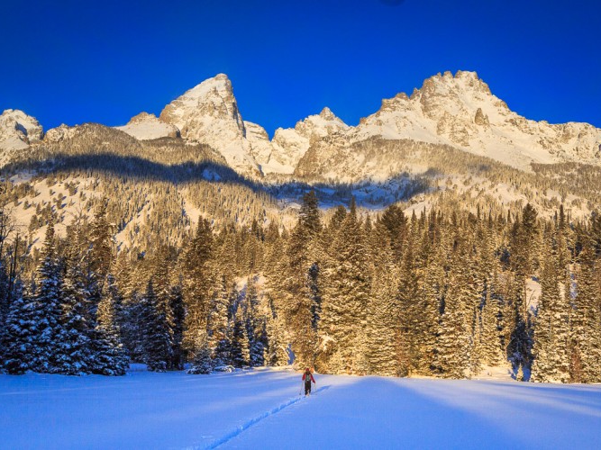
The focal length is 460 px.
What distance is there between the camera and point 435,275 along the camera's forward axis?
63635mm

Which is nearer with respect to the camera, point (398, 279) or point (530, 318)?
point (398, 279)

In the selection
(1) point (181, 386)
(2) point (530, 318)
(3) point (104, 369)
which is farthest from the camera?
(2) point (530, 318)

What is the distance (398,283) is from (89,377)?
35.3 m

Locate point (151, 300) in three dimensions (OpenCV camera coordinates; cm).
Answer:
(-1543, 781, 4701)

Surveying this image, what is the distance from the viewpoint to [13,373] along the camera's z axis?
2661 cm

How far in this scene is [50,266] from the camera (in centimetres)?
2998

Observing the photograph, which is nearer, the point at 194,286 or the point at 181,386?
the point at 181,386

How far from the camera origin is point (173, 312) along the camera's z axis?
170 feet

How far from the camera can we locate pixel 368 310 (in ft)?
149

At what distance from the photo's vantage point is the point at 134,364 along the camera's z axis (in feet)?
195

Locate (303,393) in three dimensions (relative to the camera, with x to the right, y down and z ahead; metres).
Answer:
(0.13, 8.67, 23.48)

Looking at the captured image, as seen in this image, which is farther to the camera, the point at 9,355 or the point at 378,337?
the point at 378,337

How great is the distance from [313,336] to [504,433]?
32.9 meters

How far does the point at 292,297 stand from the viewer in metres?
44.4

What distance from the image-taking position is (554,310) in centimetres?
5381

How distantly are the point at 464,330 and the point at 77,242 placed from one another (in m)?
40.5

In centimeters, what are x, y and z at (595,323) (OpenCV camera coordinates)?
(3390, 1137, 5379)

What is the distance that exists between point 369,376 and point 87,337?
23.7 meters

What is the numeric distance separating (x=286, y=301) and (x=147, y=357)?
51.8 ft

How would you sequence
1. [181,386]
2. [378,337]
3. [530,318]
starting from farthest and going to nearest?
[530,318] → [378,337] → [181,386]

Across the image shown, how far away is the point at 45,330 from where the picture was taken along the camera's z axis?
91.9ft

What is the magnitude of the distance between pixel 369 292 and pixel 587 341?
26760 millimetres
